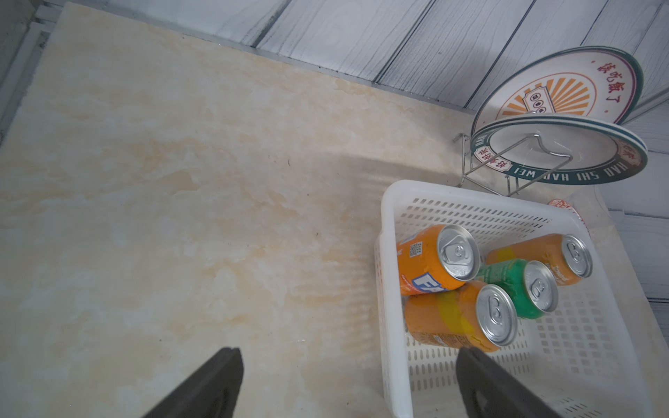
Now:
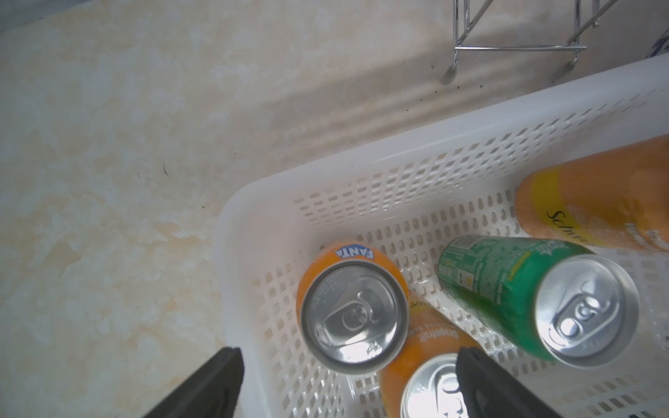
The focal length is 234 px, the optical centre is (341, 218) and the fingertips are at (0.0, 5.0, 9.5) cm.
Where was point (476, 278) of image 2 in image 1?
[486, 276]
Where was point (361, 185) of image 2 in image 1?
[441, 207]
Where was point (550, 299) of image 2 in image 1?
[527, 277]
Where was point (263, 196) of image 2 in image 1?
[407, 187]
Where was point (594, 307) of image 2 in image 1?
[543, 286]
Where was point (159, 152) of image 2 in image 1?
[289, 150]
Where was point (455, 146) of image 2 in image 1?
[483, 206]
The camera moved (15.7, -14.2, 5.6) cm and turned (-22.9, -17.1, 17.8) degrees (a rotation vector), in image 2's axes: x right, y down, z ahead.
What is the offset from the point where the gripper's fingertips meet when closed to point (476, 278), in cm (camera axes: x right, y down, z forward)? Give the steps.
Same point in image 1: (486, 276)
Lens distortion: small
Without the rotation = (486, 276) rotated by (22.9, 17.1, -17.8) degrees = (613, 108)
Parallax in y = 108 - 278 = -170 px
Pixels from centre = 108 - 218 = -110 px
Depth = (focal length * move down - pixels from centre * move ahead) / parallax = (234 * (-14.2) - (-110) * 5.6) / (-170) = (-3322.8 - (-616)) / (-170) = -2706.8 / (-170) = 15.9 cm
Right of the camera ~ 9.1 cm
Down from the camera ~ 3.8 cm
From the fingertips = (right, down, depth) - fingertips = (9.1, 3.8, 15.9) - (0.0, 5.0, 9.5) = (9.1, -1.2, 6.4) cm
Would the fingertips close on that exact spot? no
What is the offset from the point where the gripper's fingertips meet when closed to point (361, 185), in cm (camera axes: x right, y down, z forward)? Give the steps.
Same point in image 1: (441, 207)
Lens distortion: small
Without the rotation = (441, 207) rotated by (22.9, 17.1, -17.8) degrees = (535, 34)
Parallax in x = 535 - 361 = 174 px
Pixels from centre = 535 - 341 = 194 px
Depth = (focal length * move right - pixels from centre * move ahead) / parallax = (234 * 15.7 - 194 * 5.6) / 174 = (3673.8 - 1086.4) / 174 = 2587.4 / 174 = 14.9 cm
Right of the camera = (x - centre x) * depth / focal length = (361 - 341) * 14.9 / 234 = 1.3 cm
Down from the camera = (y - centre y) * depth / focal length = (185 - 218) * 14.9 / 234 = -2.1 cm
From the fingertips = (right, down, depth) - fingertips = (1.3, -2.1, 14.9) - (0.0, 5.0, 9.5) = (1.3, -7.1, 5.4) cm
Would the fingertips close on that exact spot? no
